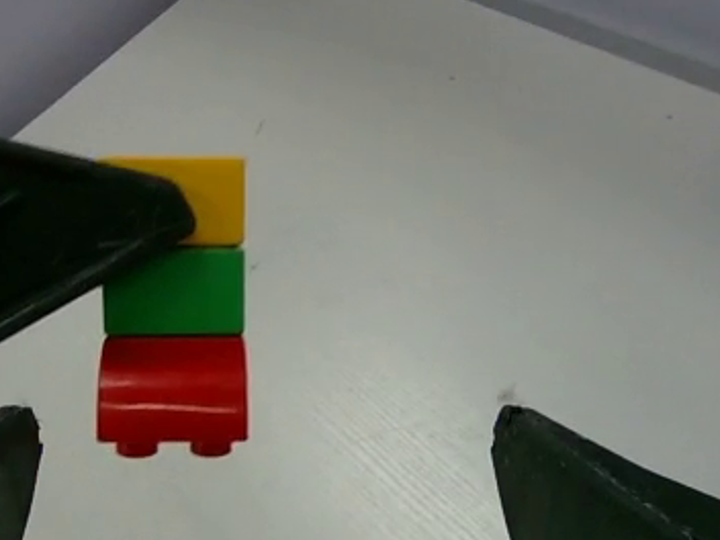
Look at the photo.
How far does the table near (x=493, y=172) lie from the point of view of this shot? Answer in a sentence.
Its depth is about 55.3cm.

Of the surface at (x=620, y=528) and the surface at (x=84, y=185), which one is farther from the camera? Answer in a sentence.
The surface at (x=84, y=185), it's more distant.

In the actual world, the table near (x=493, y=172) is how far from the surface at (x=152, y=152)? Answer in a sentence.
It comes to 26.5cm.

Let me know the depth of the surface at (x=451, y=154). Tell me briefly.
Estimated at 56.9cm.

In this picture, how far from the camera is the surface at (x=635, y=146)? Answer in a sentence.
Its depth is about 54.3cm.

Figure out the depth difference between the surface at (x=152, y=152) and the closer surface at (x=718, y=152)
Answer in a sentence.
I'd say 10.1cm.

